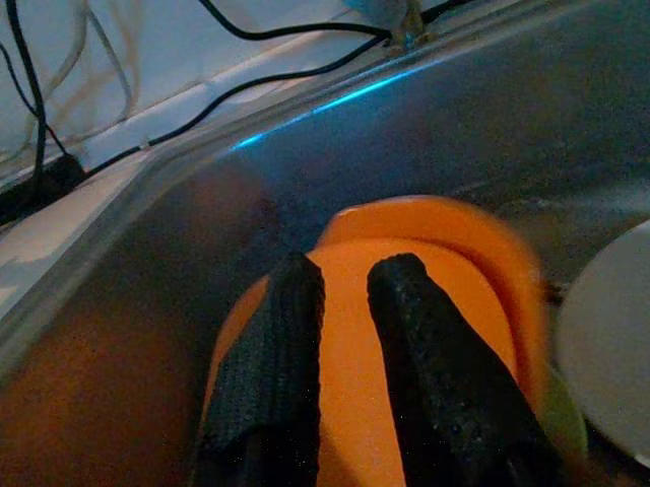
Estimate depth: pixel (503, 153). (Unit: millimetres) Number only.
327
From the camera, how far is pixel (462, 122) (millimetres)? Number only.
318
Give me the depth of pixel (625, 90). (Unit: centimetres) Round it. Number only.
28
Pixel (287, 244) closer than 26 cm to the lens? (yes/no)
No.
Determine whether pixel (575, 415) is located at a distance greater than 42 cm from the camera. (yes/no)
No.
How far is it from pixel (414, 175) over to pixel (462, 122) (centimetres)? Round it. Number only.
6
